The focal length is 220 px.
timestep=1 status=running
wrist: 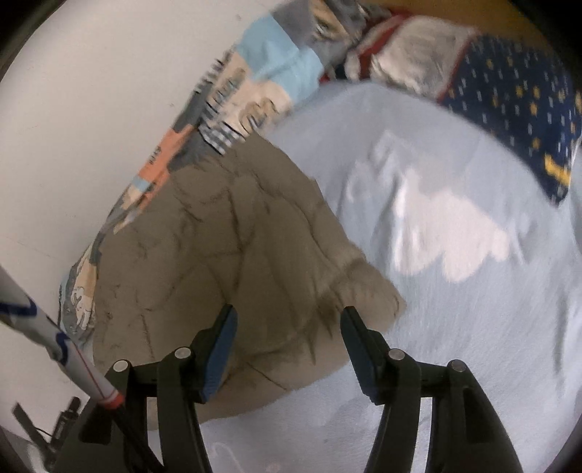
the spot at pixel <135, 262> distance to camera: 0.269 meters
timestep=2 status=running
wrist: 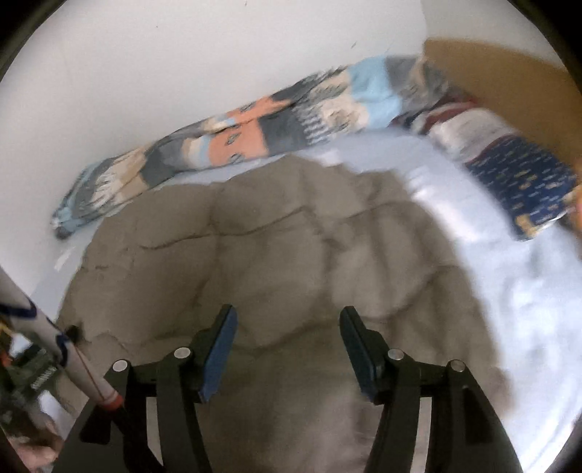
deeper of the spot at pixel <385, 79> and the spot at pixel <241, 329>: the spot at pixel <385, 79>
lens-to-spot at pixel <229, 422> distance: 0.107 meters
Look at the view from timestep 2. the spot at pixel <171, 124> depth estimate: 0.923 meters
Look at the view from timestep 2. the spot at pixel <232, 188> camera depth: 0.227 meters
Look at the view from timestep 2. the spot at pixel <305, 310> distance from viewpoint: 0.153 meters
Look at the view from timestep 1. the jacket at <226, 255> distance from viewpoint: 0.214 meters
